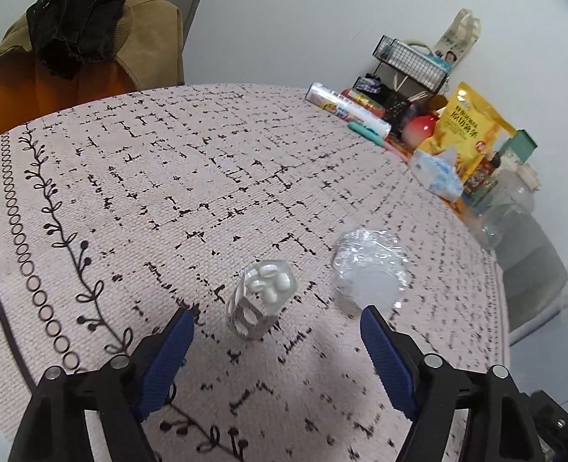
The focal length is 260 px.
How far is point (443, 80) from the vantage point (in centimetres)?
62.2

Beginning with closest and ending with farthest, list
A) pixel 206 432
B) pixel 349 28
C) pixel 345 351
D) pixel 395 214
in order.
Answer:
pixel 206 432
pixel 345 351
pixel 395 214
pixel 349 28

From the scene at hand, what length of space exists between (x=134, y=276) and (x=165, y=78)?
0.499m

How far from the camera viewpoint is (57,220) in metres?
0.130

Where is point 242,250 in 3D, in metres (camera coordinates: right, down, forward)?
(-0.030, 0.014, 0.186)

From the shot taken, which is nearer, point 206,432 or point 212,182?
point 206,432

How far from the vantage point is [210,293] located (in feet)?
0.503

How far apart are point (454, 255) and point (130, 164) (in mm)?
453

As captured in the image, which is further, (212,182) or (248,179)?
(248,179)

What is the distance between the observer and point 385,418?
0.449ft

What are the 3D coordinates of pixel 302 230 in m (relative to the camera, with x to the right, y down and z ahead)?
(0.016, 0.000, 0.228)

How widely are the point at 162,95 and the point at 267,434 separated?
1.310ft

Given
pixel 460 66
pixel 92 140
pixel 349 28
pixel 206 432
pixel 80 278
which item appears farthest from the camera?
pixel 349 28

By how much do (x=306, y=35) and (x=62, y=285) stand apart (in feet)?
4.124

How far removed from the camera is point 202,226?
185 mm

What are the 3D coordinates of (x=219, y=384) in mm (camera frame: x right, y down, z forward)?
(-34, 82, 119)

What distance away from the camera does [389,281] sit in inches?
6.25

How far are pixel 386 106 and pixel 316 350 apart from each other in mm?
841

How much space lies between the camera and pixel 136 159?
0.200 m

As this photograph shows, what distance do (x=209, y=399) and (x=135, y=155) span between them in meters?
0.209

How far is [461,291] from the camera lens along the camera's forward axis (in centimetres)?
29.3

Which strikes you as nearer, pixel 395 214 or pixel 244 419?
pixel 244 419

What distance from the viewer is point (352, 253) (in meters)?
0.206
